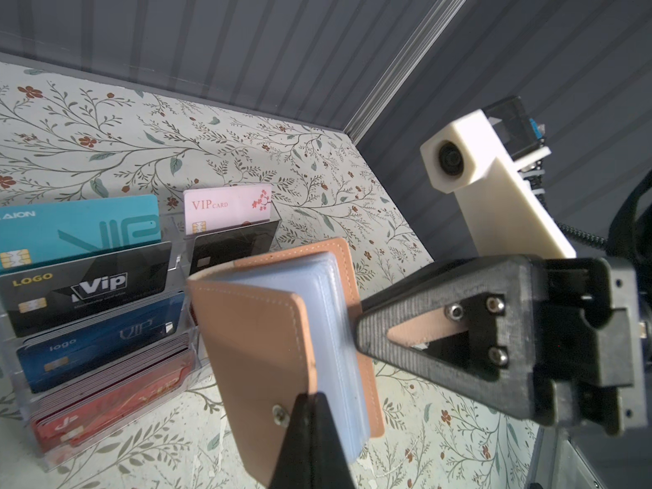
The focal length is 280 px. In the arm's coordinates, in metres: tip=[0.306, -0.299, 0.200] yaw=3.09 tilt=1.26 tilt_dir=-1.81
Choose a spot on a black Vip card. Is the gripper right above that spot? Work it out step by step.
Black Vip card: at (52, 295)
Where the gripper would land: (257, 436)
Error right in the image ≈ -0.110 m
Error up in the image ≈ 0.067 m
Image right, in the arm's axes = (cos(yaw), sin(yaw)) = (cos(3.09), sin(3.09)) = (-0.999, 0.052)
Image up, in the arm's axes = (-sin(yaw), cos(yaw)) = (-0.052, -0.999)
Move = error right * image right + error up * image up = -0.110 * (-0.999, 0.052) + 0.067 * (-0.052, -0.999) = (0.106, -0.073) m
New position = tip + move = (0.306, -0.299) + (0.106, -0.073) = (0.412, -0.372) m
Length of the move = sqrt(0.106^2 + (-0.073)^2) = 0.129 m
Lined up (within 0.02 m)? 0.129 >= 0.02, so no
